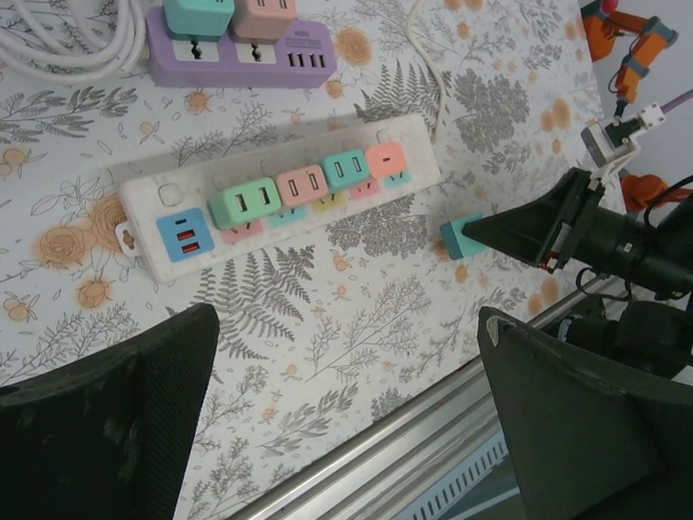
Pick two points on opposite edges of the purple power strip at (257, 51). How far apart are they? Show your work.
True size ≈ 16.0 cm
Edges: (148, 45), (334, 56)
Apparent size = √((334 - 148)² + (56 - 45)²) = 186 px
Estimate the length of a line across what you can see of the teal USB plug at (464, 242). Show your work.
True size ≈ 4.2 cm
Edges: (459, 218), (468, 256)
Apparent size = √((468 - 459)² + (256 - 218)²) = 39 px
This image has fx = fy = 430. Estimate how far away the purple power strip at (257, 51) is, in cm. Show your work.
Distance from the camera = focal length · true size / apparent size = 430 · 16.0 / 186 = 37.0 cm
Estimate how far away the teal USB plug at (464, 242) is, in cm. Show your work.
Distance from the camera = focal length · true size / apparent size = 430 · 4.2 / 39 = 46.3 cm
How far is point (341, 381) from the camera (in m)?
0.411
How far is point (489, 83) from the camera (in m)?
0.549
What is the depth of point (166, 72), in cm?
32.0
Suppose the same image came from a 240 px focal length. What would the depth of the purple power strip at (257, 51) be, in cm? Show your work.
Distance from the camera = focal length · true size / apparent size = 240 · 16.0 / 186 = 20.6 cm
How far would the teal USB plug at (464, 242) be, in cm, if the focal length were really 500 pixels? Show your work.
Distance from the camera = focal length · true size / apparent size = 500 · 4.2 / 39 = 53.8 cm
